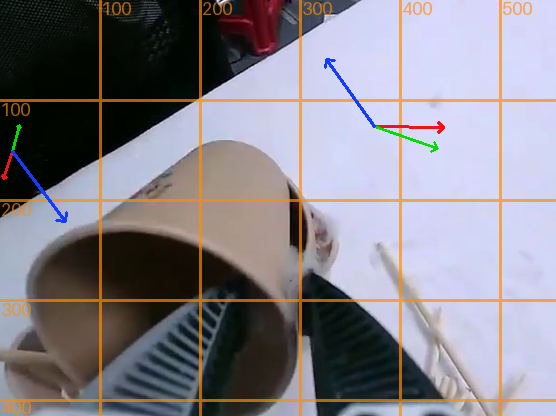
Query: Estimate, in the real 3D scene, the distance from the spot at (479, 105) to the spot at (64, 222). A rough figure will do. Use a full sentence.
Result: From the spot at (479, 105) to the spot at (64, 222) it is 40 centimetres.
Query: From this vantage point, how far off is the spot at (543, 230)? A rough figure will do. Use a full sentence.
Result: The depth of the spot at (543, 230) is 35 centimetres.
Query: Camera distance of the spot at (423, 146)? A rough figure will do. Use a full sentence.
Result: The camera sees the spot at (423, 146) at a depth of 39 centimetres.
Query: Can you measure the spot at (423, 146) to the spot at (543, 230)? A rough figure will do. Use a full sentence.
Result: As the crow flies, the spot at (423, 146) to the spot at (543, 230) is 12 centimetres.
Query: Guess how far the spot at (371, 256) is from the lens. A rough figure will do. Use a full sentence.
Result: The depth at the spot at (371, 256) is 35 centimetres.
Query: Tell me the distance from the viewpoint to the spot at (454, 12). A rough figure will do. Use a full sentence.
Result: Seen from the camera, the spot at (454, 12) lies at a depth of 45 centimetres.
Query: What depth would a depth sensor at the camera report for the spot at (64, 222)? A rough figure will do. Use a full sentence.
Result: The range from the camera to the spot at (64, 222) is 39 centimetres.
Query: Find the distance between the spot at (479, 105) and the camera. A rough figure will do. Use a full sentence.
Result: In this image, the depth of the spot at (479, 105) is roughly 40 centimetres.
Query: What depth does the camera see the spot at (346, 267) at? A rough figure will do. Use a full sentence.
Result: The camera is separated from the spot at (346, 267) by 35 centimetres.
